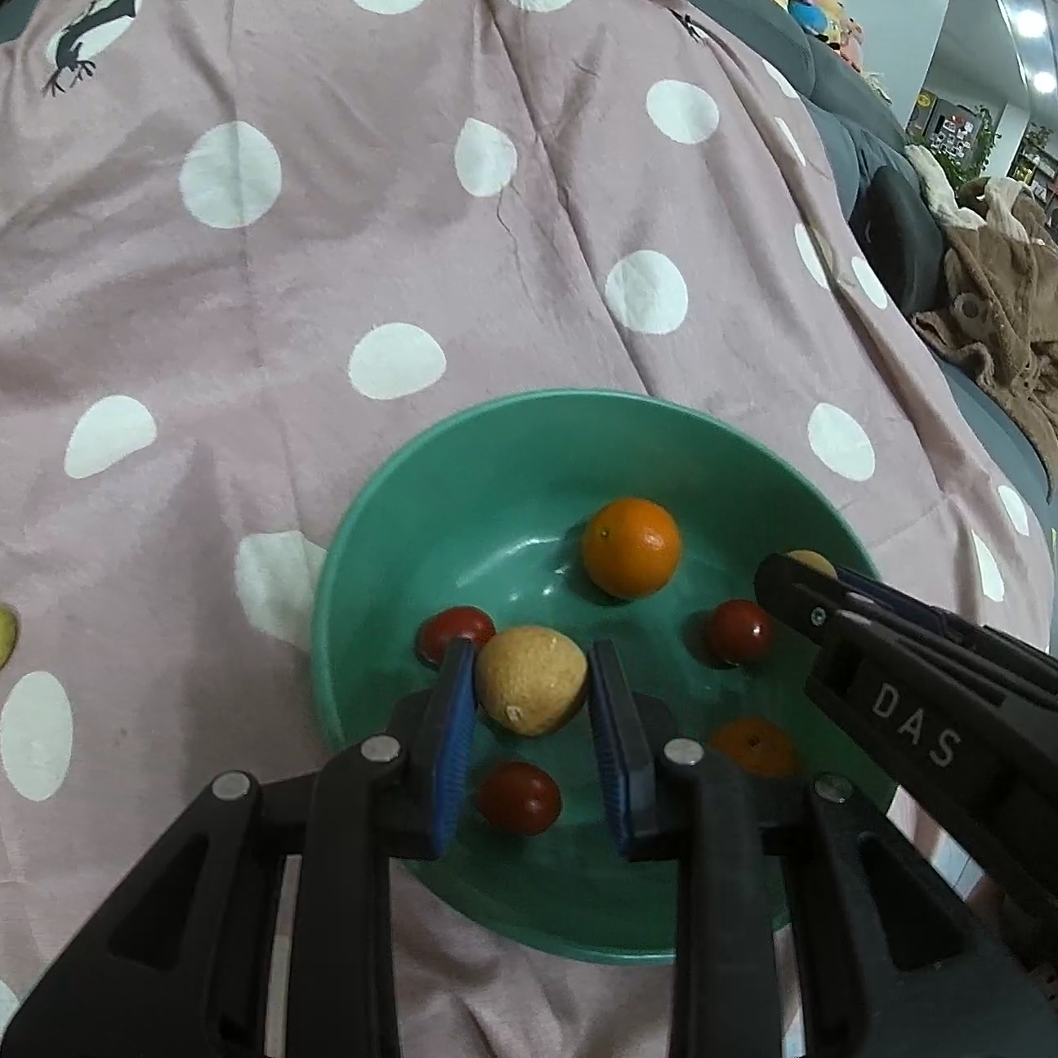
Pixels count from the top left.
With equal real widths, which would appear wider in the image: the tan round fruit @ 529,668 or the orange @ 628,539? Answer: The tan round fruit.
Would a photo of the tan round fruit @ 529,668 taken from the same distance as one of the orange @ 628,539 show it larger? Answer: No.
